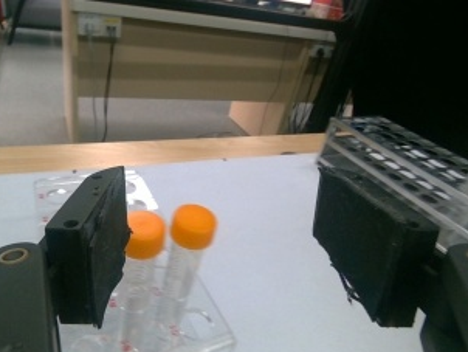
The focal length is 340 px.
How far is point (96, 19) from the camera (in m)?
1.342
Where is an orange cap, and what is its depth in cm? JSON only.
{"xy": [196, 220], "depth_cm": 15.4}
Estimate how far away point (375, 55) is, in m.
1.323
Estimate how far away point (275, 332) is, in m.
0.253
